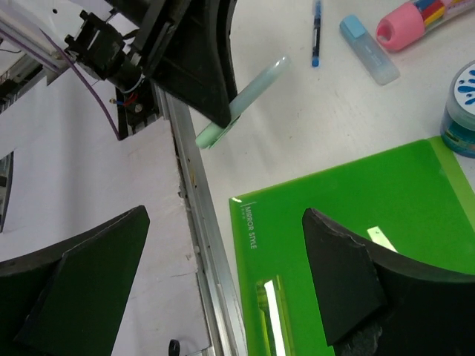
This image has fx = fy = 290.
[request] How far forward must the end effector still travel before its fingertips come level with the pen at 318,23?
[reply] 14.2 inches
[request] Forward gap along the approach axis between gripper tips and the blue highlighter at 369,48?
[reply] 10.7 inches
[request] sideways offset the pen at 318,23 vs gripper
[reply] right 4.7 inches
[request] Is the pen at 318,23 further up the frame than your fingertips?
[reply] yes
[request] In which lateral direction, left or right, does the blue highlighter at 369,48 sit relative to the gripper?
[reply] right
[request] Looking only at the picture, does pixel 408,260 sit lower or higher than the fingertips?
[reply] lower
